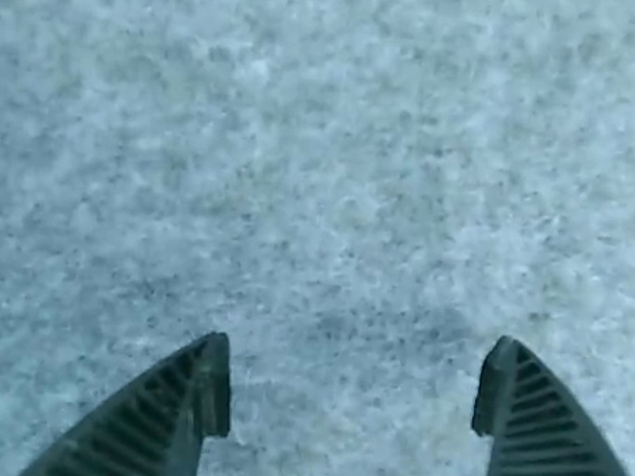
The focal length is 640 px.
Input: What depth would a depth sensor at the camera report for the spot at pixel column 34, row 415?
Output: Roughly 122 mm.
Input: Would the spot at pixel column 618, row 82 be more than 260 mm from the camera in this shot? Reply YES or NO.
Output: NO.
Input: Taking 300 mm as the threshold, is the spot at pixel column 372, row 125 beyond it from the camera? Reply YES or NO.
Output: NO.
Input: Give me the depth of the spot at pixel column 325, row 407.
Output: Roughly 129 mm.
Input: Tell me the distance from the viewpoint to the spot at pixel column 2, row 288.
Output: Roughly 122 mm.
